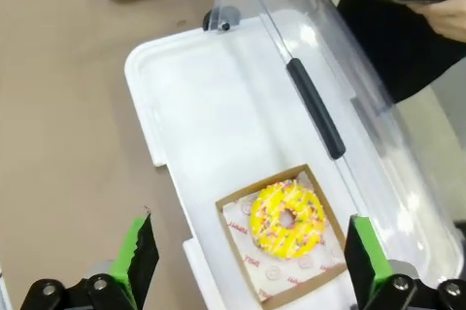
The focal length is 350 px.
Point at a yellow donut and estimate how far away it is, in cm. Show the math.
Location: (288, 241)
Edges: (287, 181), (287, 258)
Span in pixels = 258 − 181 = 77 px
Real span ≈ 9.3 cm
Distance = focal length × real span / span in pixels = 350 × 9.3 / 77 = 42.3 cm
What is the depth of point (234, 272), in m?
0.401
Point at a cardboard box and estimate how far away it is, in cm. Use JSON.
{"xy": [306, 287], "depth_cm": 39.3}
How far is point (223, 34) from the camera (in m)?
0.521
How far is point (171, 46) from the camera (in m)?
0.490
